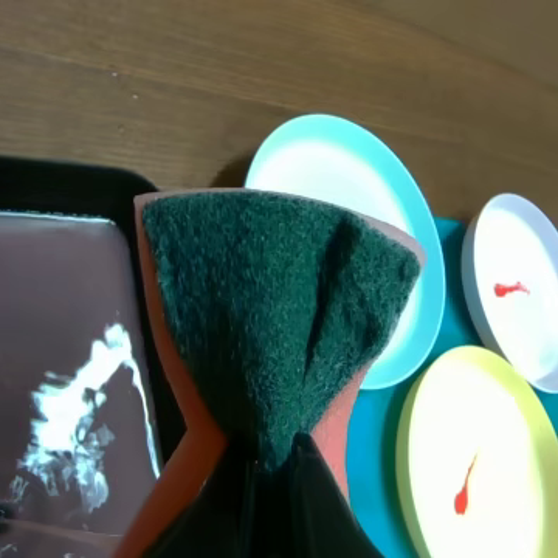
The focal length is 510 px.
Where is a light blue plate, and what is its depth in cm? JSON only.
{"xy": [323, 161], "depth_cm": 35.6}
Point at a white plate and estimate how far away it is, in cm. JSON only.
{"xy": [523, 289], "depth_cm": 46.4}
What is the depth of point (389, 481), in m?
0.321
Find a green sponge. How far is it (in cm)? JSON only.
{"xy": [285, 281], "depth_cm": 8.3}
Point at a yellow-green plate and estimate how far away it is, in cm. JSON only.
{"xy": [478, 442], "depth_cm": 37.4}
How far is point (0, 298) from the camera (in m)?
0.229
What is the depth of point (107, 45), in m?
0.313
